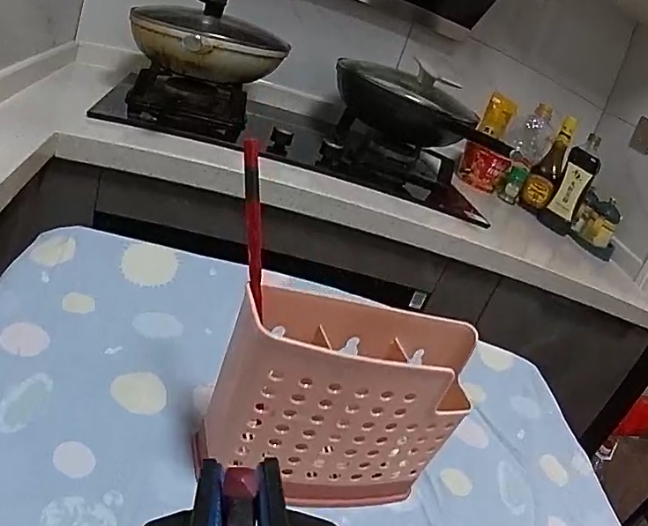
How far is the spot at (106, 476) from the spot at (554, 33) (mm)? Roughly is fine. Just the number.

1527

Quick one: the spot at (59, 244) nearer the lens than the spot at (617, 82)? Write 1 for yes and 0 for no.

1

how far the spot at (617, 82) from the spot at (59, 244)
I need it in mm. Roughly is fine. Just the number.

1576

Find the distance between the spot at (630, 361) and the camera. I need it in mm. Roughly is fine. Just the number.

1156

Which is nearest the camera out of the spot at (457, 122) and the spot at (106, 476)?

spot at (106, 476)

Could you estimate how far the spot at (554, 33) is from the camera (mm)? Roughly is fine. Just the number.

1343

